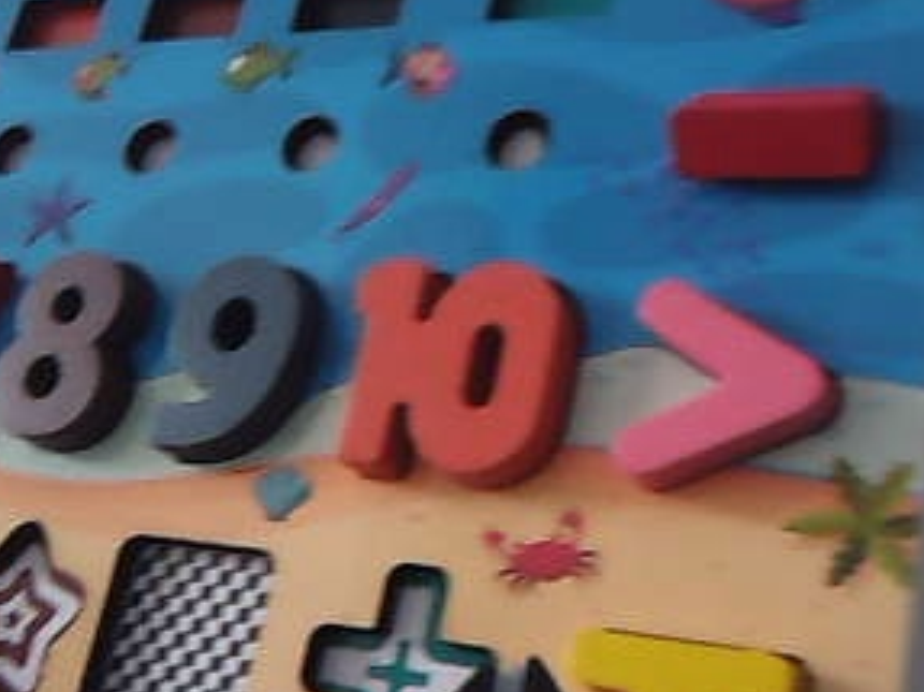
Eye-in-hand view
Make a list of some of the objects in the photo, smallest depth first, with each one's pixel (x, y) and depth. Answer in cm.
1. pink arrow-shaped block: [767, 394], 21.8 cm
2. red rectangular block: [806, 133], 23.2 cm
3. red number block: [474, 374], 24.2 cm

